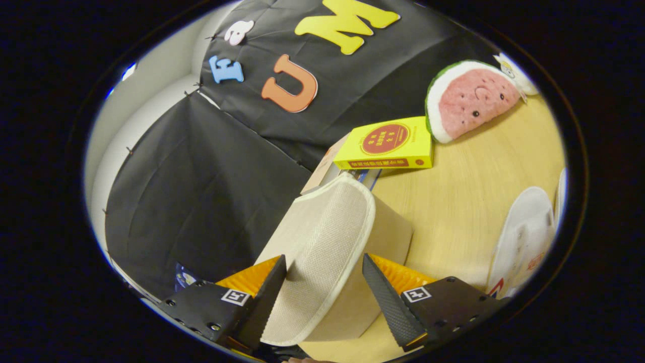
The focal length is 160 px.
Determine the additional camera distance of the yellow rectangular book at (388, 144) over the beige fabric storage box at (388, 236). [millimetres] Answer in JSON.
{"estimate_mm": 184}
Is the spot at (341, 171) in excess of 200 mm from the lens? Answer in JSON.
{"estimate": true}
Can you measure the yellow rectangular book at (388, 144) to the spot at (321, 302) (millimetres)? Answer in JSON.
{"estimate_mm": 381}
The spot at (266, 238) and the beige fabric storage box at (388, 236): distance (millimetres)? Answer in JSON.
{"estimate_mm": 906}
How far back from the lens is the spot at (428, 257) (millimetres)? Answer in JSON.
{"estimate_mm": 180}
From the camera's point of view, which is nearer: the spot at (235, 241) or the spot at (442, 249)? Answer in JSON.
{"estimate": "spot at (442, 249)"}
